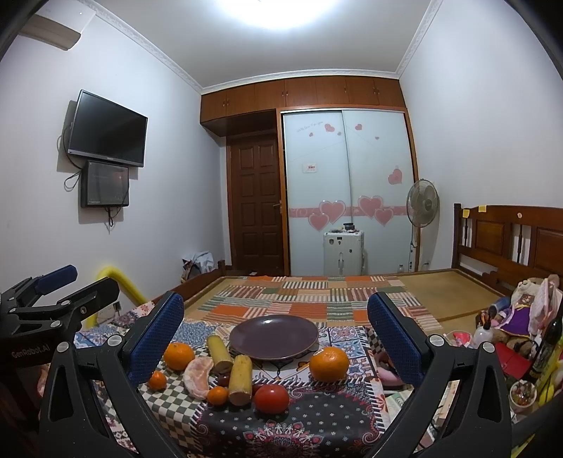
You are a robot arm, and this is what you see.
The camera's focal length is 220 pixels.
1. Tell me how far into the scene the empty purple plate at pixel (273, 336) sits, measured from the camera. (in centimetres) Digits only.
45.9
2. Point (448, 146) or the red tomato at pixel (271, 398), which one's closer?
red tomato at pixel (271, 398)
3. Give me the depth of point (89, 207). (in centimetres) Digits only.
101.7
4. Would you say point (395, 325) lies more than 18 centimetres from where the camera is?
No
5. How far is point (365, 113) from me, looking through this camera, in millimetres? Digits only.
2056
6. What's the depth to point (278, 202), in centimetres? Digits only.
294.9
